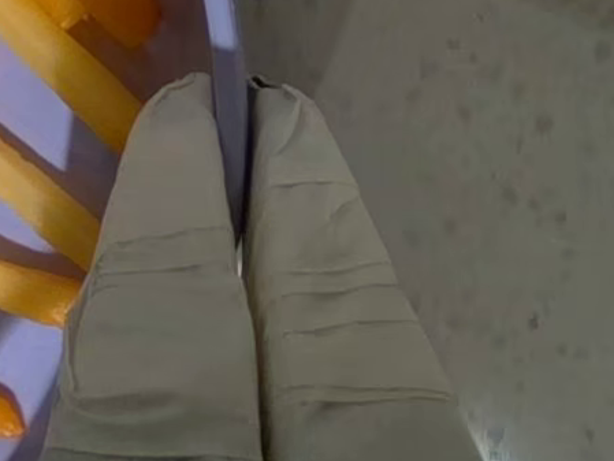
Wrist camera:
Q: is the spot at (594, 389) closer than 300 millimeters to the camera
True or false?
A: true
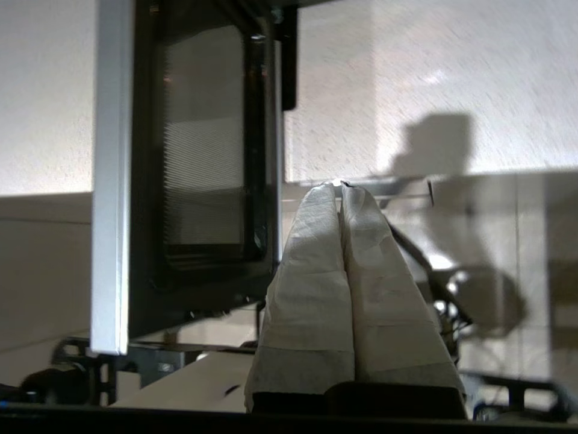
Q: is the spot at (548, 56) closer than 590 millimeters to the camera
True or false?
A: true
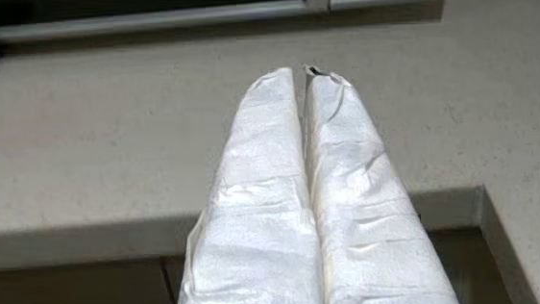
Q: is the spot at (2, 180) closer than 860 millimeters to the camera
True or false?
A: true
